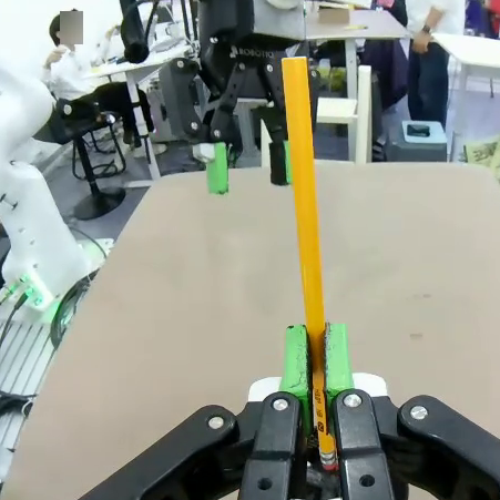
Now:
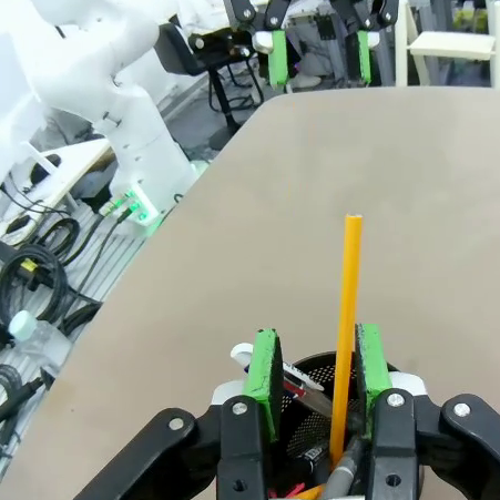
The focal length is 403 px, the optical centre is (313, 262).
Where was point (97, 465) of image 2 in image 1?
out of view
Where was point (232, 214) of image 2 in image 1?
[147, 302]
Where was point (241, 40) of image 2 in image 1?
[107, 106]
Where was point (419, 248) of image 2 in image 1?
[332, 321]
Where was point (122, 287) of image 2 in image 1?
[51, 383]
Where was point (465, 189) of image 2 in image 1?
[360, 263]
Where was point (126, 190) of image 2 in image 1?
[21, 274]
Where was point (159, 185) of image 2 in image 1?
[53, 269]
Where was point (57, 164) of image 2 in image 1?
out of view
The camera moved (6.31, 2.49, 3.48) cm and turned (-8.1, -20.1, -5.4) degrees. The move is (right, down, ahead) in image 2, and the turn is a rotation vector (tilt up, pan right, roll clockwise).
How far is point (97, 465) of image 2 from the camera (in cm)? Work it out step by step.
Same point in image 1: out of view, so can't triangulate
Estimated depth ≈ 27.5 cm
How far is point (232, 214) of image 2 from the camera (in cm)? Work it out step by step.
Same point in image 1: (147, 302)
Lens distortion: too large to triangulate
Estimated depth ≈ 45.5 cm
